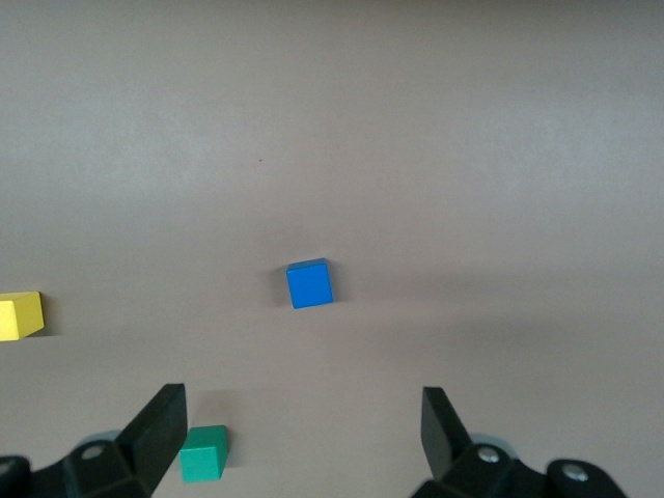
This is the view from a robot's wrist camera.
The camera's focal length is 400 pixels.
Is the blue block at <309, 285> more than 10 cm in width?
1. Yes 2. No
2.
I'm wondering how far the yellow block at <22, 319> is from the blue block at <309, 285>.
1. 35 cm 2. 9 cm 3. 4 cm 4. 18 cm
1.
